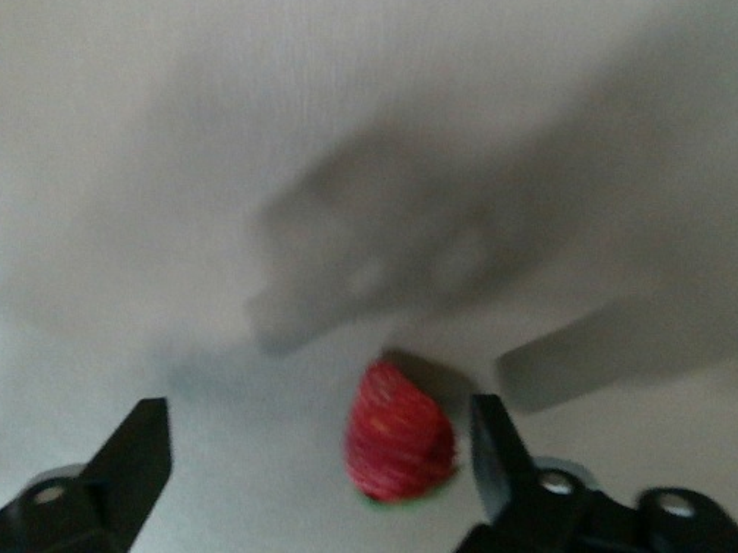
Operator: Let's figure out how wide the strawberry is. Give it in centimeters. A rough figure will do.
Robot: about 3 centimeters
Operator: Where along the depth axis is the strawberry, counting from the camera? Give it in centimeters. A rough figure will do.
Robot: about 15 centimeters
